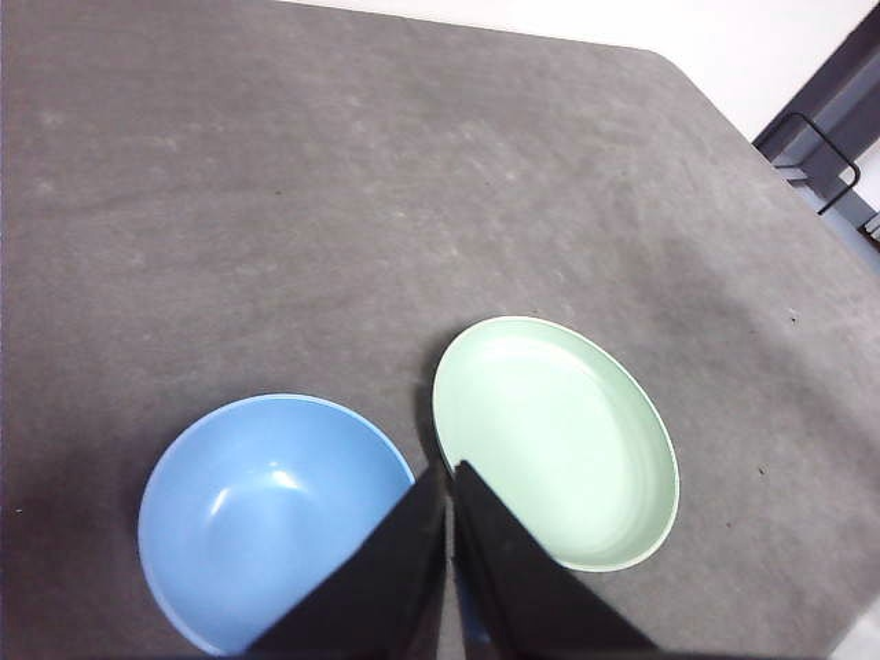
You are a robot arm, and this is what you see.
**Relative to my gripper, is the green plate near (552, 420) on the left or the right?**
Right.

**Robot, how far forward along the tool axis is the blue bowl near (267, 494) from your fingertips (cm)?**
Approx. 19 centimeters.

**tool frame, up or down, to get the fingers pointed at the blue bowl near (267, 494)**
Down.

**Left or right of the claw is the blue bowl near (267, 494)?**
Left.

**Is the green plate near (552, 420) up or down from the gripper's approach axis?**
Down.

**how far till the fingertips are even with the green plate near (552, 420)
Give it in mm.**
Approx. 317 millimeters.

